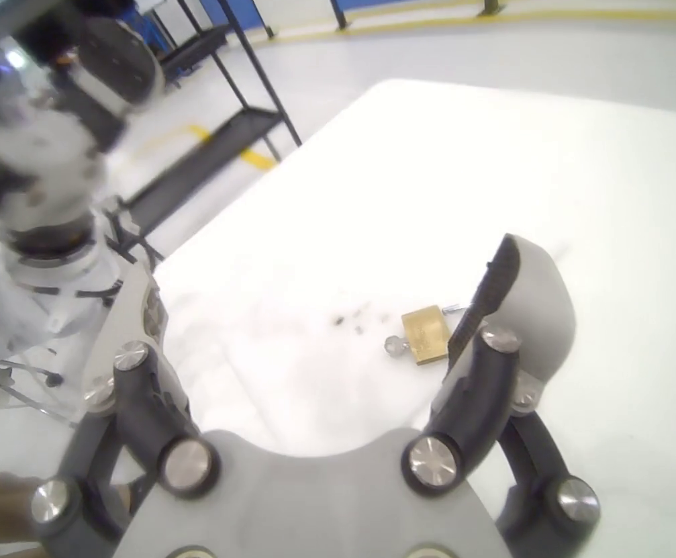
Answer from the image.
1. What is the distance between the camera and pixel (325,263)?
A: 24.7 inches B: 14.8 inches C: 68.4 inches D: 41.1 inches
B: 14.8 inches
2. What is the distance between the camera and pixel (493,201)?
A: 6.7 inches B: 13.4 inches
B: 13.4 inches
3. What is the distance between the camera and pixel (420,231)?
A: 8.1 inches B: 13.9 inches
B: 13.9 inches
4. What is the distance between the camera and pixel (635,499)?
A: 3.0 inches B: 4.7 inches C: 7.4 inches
C: 7.4 inches
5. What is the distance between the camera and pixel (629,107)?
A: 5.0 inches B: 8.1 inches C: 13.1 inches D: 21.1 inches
C: 13.1 inches
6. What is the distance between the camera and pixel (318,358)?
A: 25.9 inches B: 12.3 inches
B: 12.3 inches
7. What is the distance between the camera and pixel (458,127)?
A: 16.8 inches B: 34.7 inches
A: 16.8 inches
